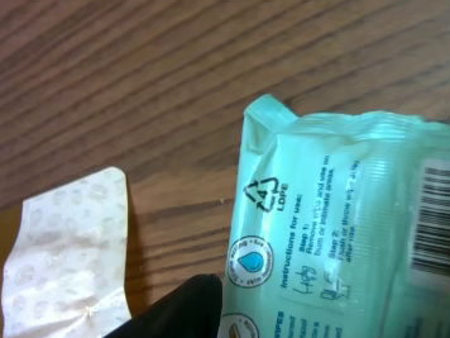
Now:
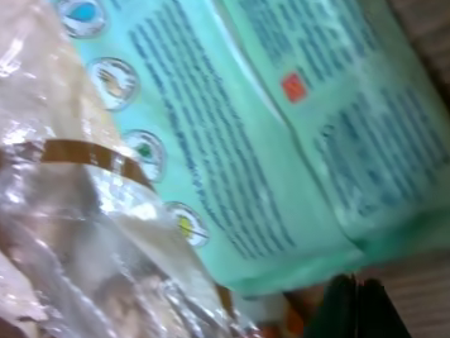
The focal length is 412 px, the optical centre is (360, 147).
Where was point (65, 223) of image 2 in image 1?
out of view
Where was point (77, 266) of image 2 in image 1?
out of view
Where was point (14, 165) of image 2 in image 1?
out of view
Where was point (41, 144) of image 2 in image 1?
out of view
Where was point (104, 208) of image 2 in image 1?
out of view
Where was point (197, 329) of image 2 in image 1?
out of view
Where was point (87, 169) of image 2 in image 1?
out of view
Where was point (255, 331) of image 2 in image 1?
out of view
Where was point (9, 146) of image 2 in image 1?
out of view
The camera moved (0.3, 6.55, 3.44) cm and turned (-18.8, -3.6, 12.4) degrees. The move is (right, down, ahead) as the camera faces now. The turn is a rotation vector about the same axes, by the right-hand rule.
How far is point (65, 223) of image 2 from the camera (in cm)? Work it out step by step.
Match in image 1: out of view, so can't triangulate
Estimated depth ≈ 12.5 cm
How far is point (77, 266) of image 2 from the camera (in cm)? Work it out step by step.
Match in image 1: out of view, so can't triangulate
Estimated depth ≈ 12.9 cm
